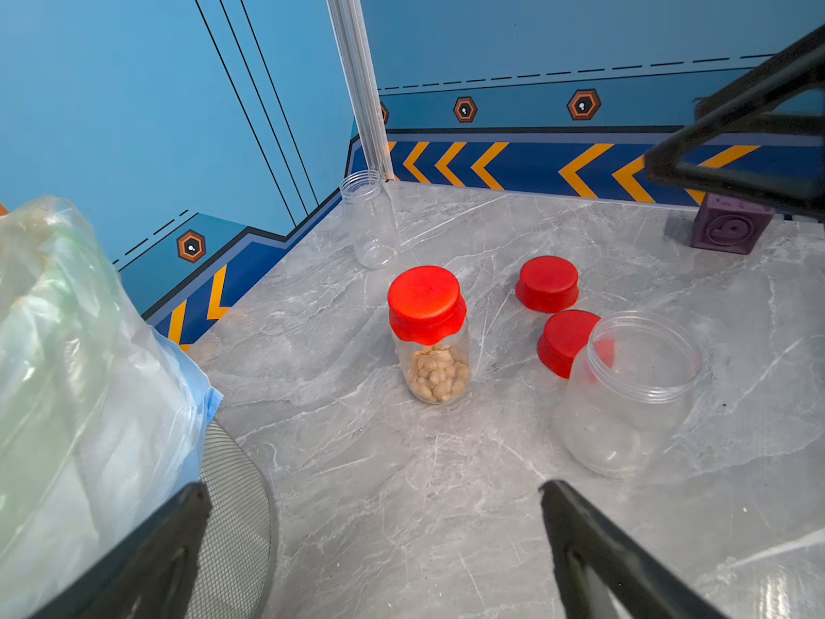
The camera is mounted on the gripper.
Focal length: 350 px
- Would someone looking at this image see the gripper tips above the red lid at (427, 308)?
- No.
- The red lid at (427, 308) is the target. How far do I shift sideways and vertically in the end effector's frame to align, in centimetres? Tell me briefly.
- Go 4.2 cm to the right and 4.8 cm down.
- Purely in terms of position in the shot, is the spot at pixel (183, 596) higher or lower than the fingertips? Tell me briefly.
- The spot at pixel (183, 596) is lower in the shot.
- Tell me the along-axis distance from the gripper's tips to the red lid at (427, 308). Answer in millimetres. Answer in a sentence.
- Moving straight along its axis, the tool tip reaches the level of the red lid at (427, 308) after 198 mm.
